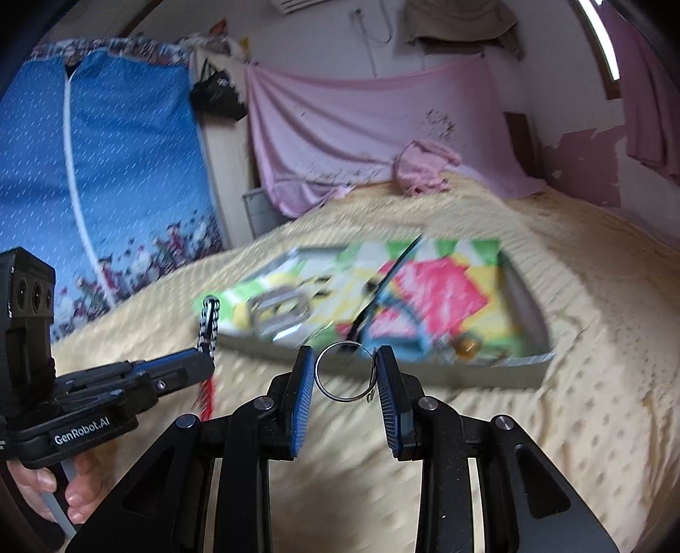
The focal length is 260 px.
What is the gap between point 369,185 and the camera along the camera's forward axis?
1.26 m

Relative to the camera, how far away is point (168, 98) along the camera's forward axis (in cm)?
78.4

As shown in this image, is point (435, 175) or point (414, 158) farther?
point (414, 158)

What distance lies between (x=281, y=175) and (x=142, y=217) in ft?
2.76

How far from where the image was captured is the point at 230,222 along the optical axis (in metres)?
1.39

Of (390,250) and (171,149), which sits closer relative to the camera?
(390,250)

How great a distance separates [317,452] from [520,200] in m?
1.30

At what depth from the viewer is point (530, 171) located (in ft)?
3.99

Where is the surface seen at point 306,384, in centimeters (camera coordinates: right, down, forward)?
(-1.3, 3.7, 9.3)

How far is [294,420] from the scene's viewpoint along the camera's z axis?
7.2 centimetres

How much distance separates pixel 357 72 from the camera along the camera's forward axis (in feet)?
4.37

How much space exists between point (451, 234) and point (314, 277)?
11.77 inches

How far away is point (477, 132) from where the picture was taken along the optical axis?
1253 mm

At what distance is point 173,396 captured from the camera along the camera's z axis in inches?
7.84

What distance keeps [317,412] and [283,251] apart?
402 mm

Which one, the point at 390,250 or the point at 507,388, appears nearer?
the point at 507,388

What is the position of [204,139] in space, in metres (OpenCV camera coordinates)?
(-0.750, -0.808, 1.120)
